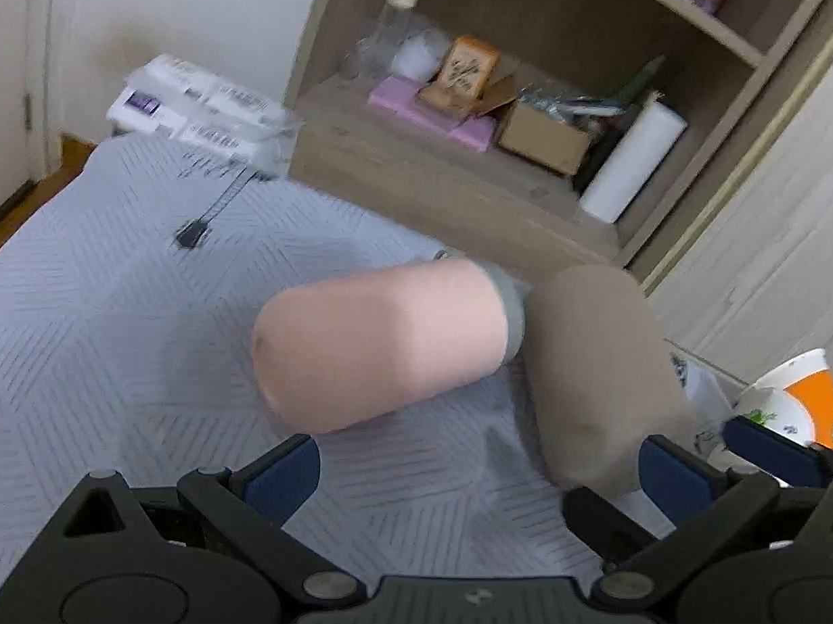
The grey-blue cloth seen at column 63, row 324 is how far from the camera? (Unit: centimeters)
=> 17 centimeters.
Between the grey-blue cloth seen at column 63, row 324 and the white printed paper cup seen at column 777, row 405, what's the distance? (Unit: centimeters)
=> 40 centimeters.
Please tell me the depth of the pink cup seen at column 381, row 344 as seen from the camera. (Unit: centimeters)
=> 19 centimeters.
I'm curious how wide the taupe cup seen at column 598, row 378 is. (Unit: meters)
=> 0.07 meters.
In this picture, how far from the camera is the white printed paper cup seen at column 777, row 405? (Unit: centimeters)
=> 28 centimeters.
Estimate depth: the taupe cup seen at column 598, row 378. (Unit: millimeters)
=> 221 millimeters.
